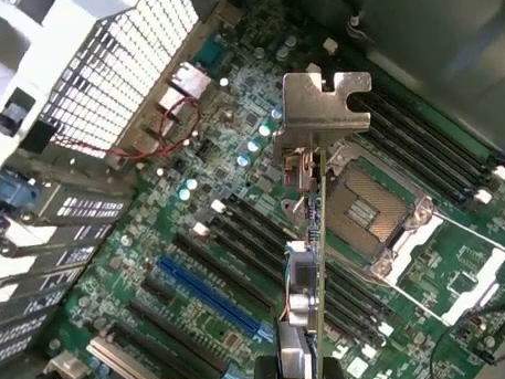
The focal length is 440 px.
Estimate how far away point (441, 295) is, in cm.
31.9
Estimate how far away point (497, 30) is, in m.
0.202
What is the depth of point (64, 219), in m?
0.242
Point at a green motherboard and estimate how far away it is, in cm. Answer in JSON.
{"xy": [187, 275], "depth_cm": 32.1}
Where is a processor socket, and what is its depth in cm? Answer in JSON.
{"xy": [366, 214], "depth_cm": 31.7}
